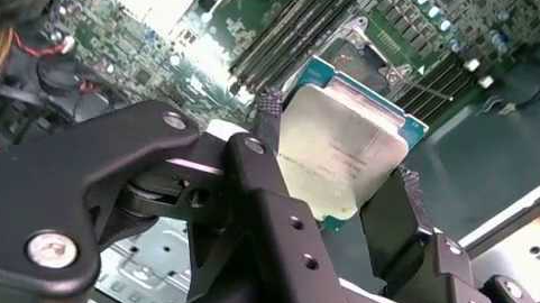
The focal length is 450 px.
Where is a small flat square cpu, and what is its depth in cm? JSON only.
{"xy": [351, 164], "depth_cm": 14.8}
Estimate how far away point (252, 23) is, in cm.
35.8
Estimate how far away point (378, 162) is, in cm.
14.7
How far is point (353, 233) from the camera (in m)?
0.410
